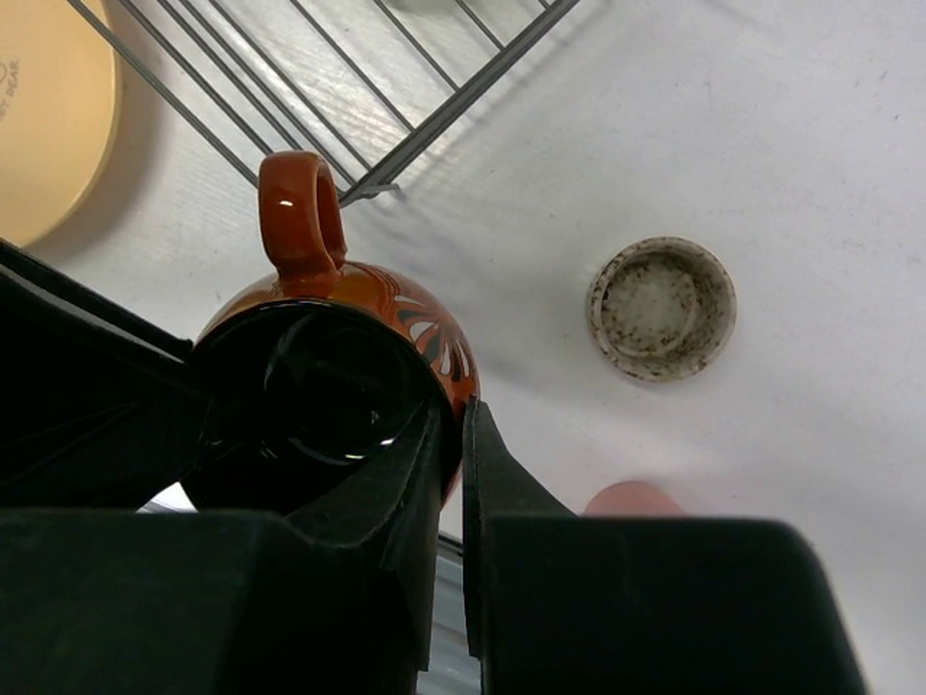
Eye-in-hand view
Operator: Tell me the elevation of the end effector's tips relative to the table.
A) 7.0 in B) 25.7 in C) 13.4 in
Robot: A
